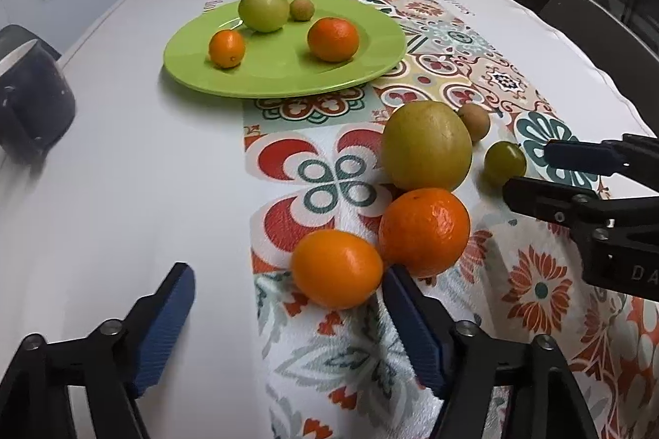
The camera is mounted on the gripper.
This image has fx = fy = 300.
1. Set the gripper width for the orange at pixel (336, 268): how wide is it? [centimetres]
3.6
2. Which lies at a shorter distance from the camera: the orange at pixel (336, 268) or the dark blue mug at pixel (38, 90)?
orange
